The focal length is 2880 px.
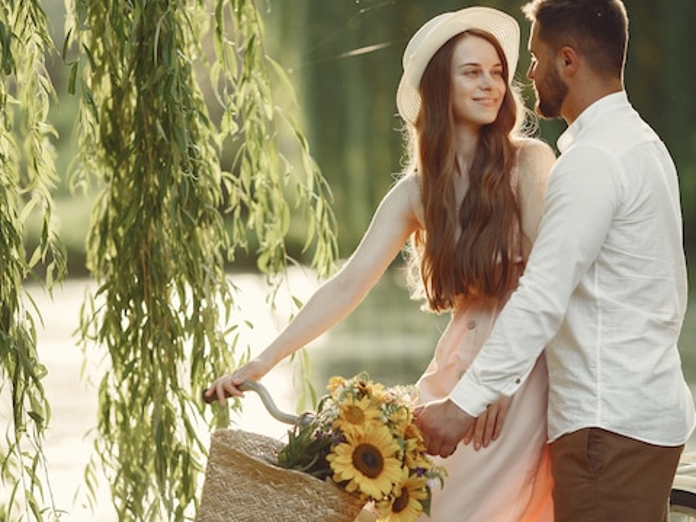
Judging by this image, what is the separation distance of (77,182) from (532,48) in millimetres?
2507

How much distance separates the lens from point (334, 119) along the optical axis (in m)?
13.5

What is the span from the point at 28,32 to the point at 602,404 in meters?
2.32

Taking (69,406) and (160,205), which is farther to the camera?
(69,406)

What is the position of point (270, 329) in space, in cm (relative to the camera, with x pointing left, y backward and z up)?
(51, -1896, -45)

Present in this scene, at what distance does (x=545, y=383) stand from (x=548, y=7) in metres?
0.70

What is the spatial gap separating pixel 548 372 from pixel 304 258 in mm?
16603

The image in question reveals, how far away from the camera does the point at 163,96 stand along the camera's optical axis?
20.7ft

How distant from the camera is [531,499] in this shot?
17.3 ft

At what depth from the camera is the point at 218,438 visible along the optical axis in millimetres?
4769

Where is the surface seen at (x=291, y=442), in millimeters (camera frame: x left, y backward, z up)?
(93, -4713, -297)

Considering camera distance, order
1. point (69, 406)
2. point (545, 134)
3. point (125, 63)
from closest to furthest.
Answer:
point (125, 63) → point (545, 134) → point (69, 406)

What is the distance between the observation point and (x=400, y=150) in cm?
1365

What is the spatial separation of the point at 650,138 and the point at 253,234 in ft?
58.7

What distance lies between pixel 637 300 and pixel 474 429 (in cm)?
59

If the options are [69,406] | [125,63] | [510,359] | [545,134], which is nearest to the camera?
[510,359]

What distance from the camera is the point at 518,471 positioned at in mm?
5227

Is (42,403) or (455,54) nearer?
(455,54)

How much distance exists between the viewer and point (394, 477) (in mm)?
4605

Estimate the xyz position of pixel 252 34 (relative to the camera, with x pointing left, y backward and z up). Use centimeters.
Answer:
(23, -705, 55)

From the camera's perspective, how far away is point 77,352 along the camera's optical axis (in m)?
20.5

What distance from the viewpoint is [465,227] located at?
5.37 metres

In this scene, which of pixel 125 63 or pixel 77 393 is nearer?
pixel 125 63
